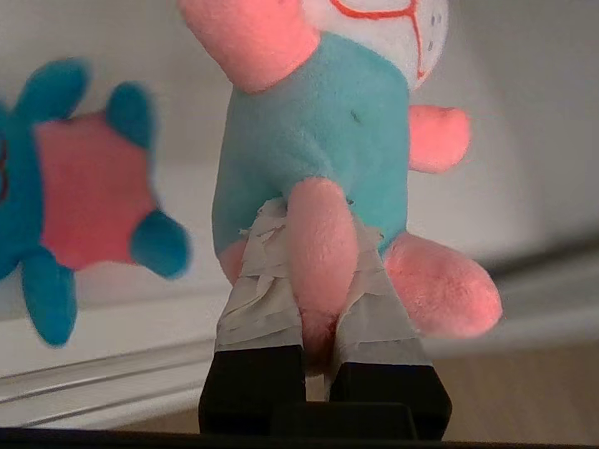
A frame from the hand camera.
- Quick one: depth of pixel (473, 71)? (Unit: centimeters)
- about 63.3 cm
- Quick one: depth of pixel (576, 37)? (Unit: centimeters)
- about 51.7 cm
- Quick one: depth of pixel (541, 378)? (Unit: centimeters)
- about 131.2 cm
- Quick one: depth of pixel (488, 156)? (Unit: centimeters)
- about 55.5 cm
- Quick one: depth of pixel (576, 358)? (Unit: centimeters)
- about 140.6 cm
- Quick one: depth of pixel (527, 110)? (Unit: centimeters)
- about 57.1 cm
